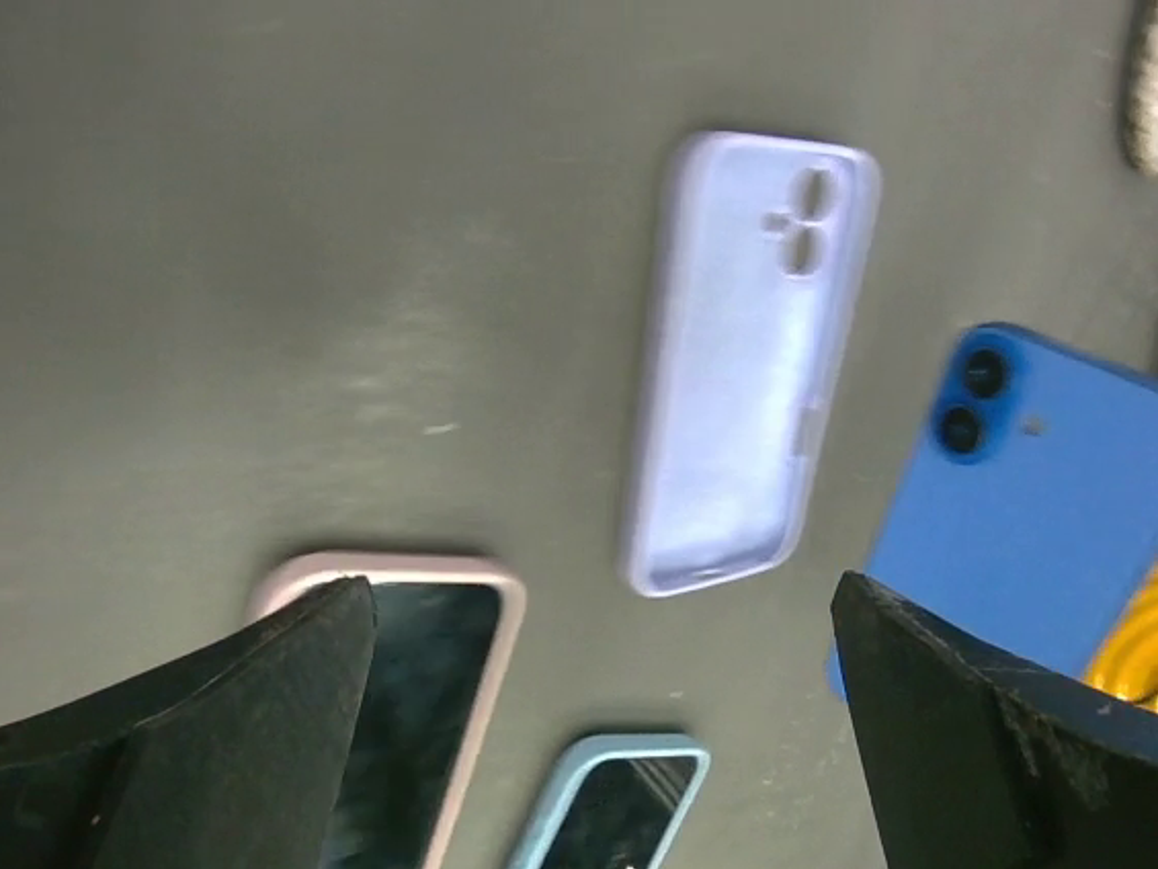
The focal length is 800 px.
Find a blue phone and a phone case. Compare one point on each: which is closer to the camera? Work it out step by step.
Blue phone: pixel (1060, 466), depth ≈ 21.1 cm
Phone case: pixel (769, 214), depth ≈ 25.0 cm
Compare the depths: 21.1 < 25.0
Answer: blue phone
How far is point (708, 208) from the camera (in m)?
0.236
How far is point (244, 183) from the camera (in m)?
0.170
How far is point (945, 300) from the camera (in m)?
0.324
